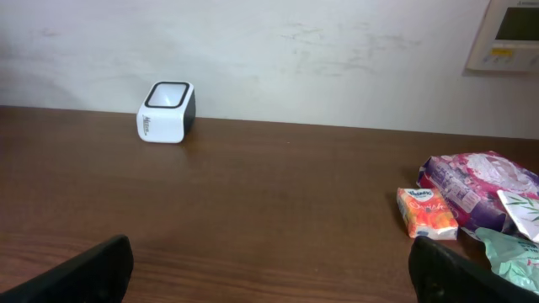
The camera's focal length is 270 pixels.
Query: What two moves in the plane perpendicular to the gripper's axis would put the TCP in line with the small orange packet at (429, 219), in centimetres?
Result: To line the gripper up with the small orange packet at (429, 219) in its own frame, it should move 19.3 centimeters to the right and 13.8 centimeters down.
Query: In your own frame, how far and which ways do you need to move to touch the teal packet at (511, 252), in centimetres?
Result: Shift 24.2 centimeters to the right, 13.3 centimeters down and 13.3 centimeters forward.
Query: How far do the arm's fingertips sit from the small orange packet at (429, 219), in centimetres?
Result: approx 30.4 centimeters
